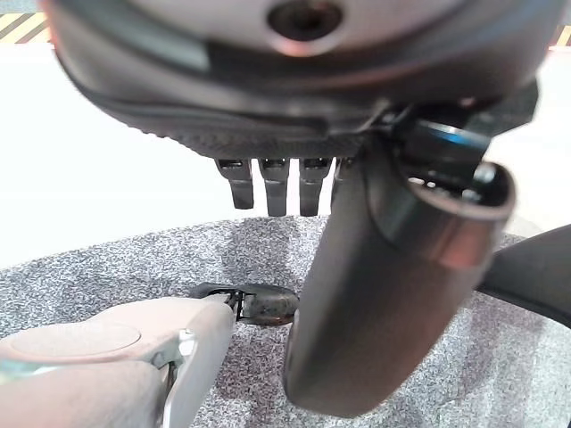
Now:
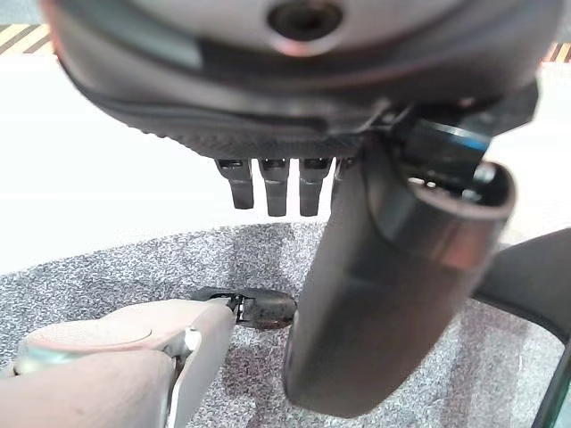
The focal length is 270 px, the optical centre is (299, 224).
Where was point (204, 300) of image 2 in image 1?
[202, 296]
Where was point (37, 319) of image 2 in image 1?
[31, 316]
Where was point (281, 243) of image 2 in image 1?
[283, 237]
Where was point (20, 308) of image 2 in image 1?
[14, 305]
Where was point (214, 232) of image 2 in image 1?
[213, 225]
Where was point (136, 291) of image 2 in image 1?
[132, 287]
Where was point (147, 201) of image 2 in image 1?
[143, 193]
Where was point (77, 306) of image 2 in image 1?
[72, 302]
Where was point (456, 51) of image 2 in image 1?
on the gripper
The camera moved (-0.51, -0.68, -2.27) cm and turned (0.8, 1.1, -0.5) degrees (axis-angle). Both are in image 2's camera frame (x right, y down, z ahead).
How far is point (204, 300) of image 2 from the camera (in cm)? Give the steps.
In image 1: (202, 296)
Lens distortion: small
With the camera's turn undone = (202, 296) rotated by (-0.8, -1.1, 0.5) degrees = (195, 300)
Parallax in x = 195 - 204 = -9 px, too small to triangulate
Estimated depth: about 43.6 cm
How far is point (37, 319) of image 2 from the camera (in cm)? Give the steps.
In image 1: (31, 316)
Lens distortion: small
With the camera's turn undone = (31, 316) rotated by (-0.8, -1.1, 0.5) degrees = (18, 320)
Parallax in x = 18 - 37 = -19 px
Pixels from centre = 18 - 299 = -281 px
Depth = (focal length * move right - pixels from centre * move ahead) / parallax = (270 * (-0.51) - (-281) * (-2.27)) / (-19) = (-137.7 - 637.87) / (-19) = -775.57 / (-19) = 40.8 cm
